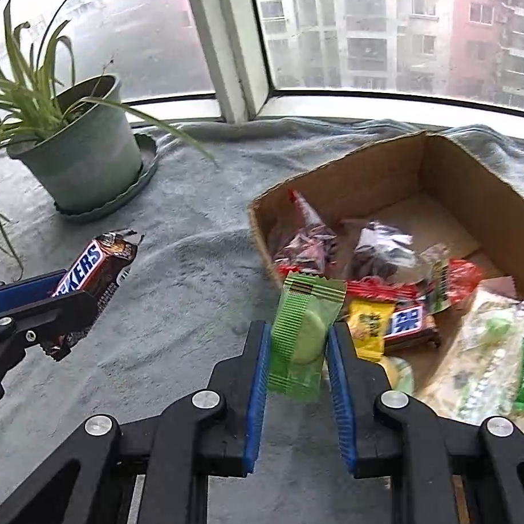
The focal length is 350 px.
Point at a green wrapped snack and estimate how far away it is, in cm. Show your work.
Location: (301, 334)
Endpoints: (286, 395), (317, 275)
Size in pixels = sqrt((317 - 286)^2 + (395 - 275)^2) = 124 px
Physical size ≈ 4.5 cm
Depth = focal length * physical size / size in pixels = 350 * 4.5 / 124 = 12.7 cm
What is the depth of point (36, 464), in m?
0.180
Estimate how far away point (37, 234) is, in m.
0.351
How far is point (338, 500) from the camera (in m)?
0.162
